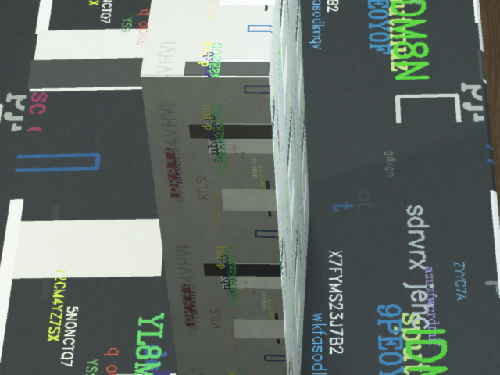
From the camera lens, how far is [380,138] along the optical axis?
1138mm

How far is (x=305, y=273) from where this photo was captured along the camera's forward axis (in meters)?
1.06

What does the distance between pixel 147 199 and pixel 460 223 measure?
182 mm

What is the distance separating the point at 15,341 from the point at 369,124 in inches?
10.04

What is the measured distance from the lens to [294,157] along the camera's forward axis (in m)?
0.94

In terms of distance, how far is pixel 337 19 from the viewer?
1215 mm

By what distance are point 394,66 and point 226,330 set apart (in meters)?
0.35

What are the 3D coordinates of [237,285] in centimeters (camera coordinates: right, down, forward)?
(-0.6, 4.4, 85.7)

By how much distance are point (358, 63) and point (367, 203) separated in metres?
0.12

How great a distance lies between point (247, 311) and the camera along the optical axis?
34.25 inches

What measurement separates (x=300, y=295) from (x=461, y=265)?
0.351ft

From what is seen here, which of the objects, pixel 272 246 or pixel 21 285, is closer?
pixel 272 246

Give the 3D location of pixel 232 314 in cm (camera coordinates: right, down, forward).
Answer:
(-0.8, 5.8, 87.2)

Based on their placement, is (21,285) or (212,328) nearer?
(212,328)

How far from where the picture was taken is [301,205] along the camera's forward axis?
1.02 metres

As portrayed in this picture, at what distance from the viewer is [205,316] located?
0.87 m

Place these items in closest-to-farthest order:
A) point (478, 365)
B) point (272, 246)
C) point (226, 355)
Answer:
1. point (272, 246)
2. point (226, 355)
3. point (478, 365)

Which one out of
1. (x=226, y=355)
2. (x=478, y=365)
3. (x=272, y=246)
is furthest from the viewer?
(x=478, y=365)

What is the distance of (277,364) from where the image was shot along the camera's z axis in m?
0.90

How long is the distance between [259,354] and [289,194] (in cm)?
7.7

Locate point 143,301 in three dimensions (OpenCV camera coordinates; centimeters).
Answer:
(-5.9, 6.3, 106.0)

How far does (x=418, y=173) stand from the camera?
1117 millimetres

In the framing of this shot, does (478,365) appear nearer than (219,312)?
No
